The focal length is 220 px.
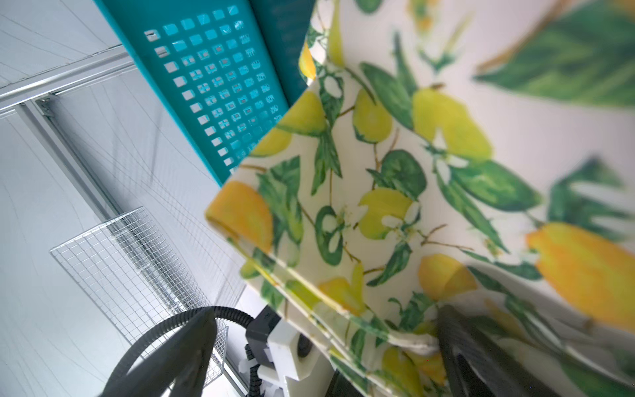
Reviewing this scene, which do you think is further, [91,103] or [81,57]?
[91,103]

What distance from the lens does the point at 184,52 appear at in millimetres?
183

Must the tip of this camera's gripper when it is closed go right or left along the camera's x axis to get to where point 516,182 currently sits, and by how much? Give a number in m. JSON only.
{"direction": "right", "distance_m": 0.049}

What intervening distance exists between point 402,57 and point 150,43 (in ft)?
0.653

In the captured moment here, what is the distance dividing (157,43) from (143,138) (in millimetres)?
450

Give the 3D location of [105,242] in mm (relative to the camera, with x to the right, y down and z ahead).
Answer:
(-485, 103, 491)

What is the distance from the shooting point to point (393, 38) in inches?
2.46

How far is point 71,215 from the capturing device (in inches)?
18.83

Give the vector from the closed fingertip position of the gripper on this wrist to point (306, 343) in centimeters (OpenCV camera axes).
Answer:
(-1.1, 4.3, 5.2)

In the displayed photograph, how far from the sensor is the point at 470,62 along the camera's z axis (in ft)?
0.174

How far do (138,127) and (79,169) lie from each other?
13.5 cm

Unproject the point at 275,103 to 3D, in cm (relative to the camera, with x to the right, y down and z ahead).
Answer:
(-5.3, -9.1, 24.3)

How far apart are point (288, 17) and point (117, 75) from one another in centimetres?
54.7

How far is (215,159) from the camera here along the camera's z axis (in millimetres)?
215

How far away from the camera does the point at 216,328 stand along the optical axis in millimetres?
97

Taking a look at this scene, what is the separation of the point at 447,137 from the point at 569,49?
26mm

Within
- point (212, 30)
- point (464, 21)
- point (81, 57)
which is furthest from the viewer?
point (81, 57)

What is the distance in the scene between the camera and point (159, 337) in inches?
8.01

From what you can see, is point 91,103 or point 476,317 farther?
point 91,103

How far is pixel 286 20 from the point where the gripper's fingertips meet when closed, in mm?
188

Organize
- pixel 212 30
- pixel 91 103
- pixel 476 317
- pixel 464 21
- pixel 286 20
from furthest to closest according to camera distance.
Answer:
1. pixel 91 103
2. pixel 212 30
3. pixel 286 20
4. pixel 476 317
5. pixel 464 21

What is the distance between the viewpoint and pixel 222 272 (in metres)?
0.600

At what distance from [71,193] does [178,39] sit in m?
0.523

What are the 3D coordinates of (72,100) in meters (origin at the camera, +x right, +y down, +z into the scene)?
(-0.529, -0.181, 0.467)

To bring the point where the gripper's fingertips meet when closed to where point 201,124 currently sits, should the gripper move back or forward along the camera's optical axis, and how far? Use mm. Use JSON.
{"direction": "forward", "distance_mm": 107}

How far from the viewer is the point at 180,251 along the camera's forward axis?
1.851ft

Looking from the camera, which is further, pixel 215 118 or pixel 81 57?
pixel 81 57
